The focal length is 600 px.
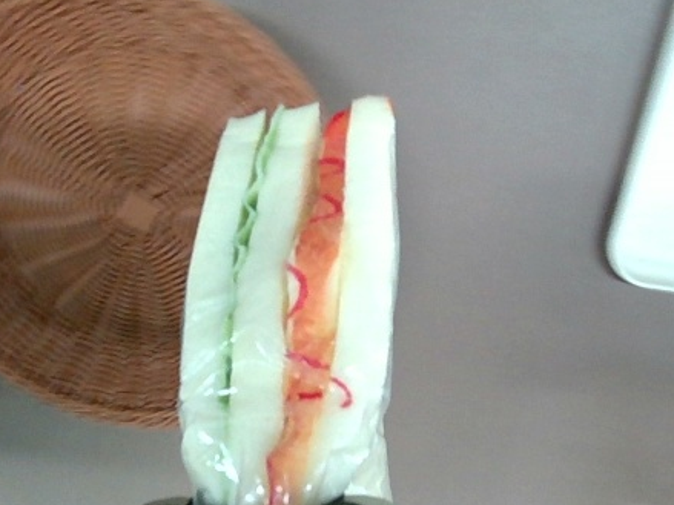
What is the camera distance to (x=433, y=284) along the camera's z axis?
0.438 meters

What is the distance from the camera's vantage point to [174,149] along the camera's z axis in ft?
1.312

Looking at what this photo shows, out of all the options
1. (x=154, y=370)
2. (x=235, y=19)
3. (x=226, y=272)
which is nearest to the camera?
(x=226, y=272)

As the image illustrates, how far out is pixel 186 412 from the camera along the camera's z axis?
0.130m

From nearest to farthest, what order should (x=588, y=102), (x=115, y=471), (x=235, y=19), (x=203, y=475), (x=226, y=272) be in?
(x=203, y=475) → (x=226, y=272) → (x=235, y=19) → (x=588, y=102) → (x=115, y=471)

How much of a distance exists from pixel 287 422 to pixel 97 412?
34.4cm

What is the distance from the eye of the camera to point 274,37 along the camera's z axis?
0.391m

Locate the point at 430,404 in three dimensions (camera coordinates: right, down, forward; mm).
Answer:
(75, 121, 469)

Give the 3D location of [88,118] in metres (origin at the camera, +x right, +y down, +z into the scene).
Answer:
(-0.163, -0.088, 0.400)

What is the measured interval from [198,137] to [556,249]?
0.261m

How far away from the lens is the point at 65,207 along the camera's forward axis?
42.1cm

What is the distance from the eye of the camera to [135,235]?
0.424 metres

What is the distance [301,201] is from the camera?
154 mm

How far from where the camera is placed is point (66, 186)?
41.6 centimetres

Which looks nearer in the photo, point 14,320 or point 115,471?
point 14,320

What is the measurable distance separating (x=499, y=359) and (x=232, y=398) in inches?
14.17

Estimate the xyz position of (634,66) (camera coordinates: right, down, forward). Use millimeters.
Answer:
(194, -121, 383)

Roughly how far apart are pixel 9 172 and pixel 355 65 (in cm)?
24.7

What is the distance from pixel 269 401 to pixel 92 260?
34.3 cm

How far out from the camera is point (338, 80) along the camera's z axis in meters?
0.398

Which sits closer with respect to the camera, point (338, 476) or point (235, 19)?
point (338, 476)

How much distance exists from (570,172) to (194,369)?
344mm

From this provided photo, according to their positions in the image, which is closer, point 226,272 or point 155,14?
point 226,272
